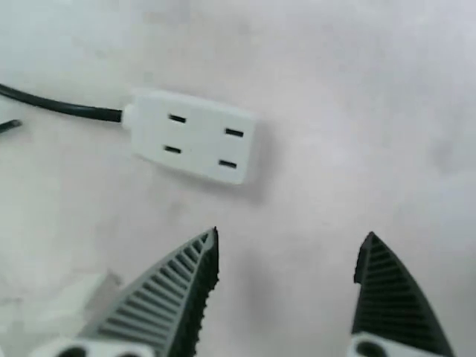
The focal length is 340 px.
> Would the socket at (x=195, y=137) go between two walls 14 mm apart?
no
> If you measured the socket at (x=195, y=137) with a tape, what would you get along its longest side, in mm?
Maybe 50 mm.
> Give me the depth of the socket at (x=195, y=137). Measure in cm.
The camera is 12.7 cm from the socket at (x=195, y=137).
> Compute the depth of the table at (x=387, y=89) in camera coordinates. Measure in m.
It's about 0.118 m away.
